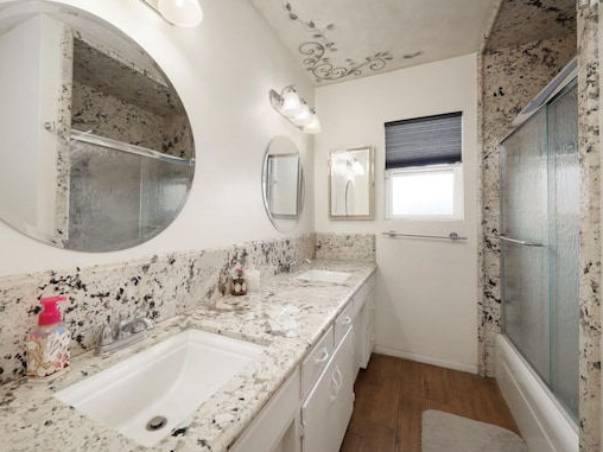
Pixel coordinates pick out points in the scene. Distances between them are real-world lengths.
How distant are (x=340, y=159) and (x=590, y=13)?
5.77 ft

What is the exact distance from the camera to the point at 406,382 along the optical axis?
203cm

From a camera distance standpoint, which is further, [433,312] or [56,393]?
[433,312]

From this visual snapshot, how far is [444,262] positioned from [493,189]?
0.66 m

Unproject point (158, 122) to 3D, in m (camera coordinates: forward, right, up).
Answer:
(0.93, -0.56, 0.40)

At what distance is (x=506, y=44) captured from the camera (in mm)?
1958

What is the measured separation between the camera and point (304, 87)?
228 centimetres

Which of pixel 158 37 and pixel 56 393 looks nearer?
pixel 56 393

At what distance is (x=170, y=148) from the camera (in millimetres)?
992

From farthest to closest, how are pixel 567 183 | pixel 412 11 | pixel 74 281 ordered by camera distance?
pixel 412 11 > pixel 567 183 > pixel 74 281

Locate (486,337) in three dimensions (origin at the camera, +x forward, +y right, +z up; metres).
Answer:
(2.11, 1.37, -0.83)

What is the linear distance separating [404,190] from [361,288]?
1.05 meters

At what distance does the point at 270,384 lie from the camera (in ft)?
2.04

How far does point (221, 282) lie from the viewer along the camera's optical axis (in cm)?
125

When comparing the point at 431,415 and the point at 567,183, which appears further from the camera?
the point at 431,415

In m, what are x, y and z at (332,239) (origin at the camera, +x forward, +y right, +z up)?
(2.49, 0.27, -0.11)

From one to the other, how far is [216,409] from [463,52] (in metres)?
2.72

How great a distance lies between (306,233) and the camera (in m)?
2.37

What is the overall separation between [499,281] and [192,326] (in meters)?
2.20

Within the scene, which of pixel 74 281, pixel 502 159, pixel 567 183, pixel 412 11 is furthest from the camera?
pixel 502 159

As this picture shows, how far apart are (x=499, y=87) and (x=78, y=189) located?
8.79 ft

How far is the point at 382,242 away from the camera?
236 centimetres

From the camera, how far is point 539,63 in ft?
6.36
